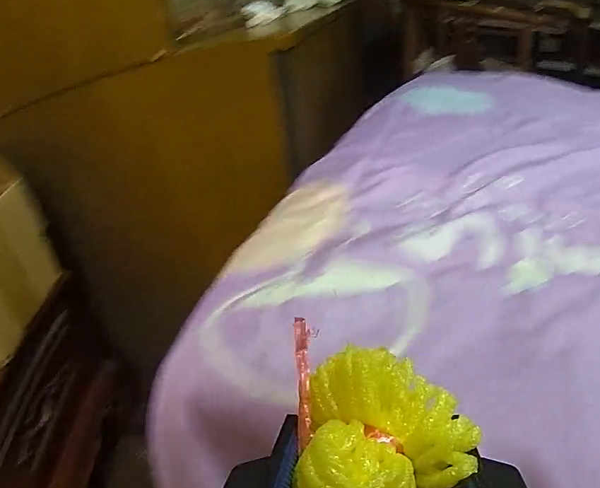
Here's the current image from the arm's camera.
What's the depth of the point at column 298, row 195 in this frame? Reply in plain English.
Estimated at 18.8 inches.

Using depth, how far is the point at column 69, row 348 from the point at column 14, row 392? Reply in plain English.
Approximately 5.9 inches.

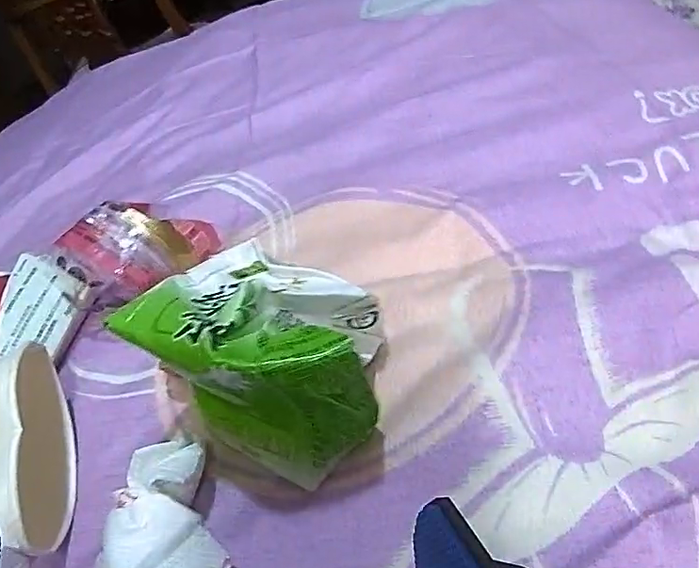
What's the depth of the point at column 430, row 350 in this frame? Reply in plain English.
Estimated at 7.9 inches.

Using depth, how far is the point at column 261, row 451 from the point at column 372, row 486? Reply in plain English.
Approximately 1.5 inches.

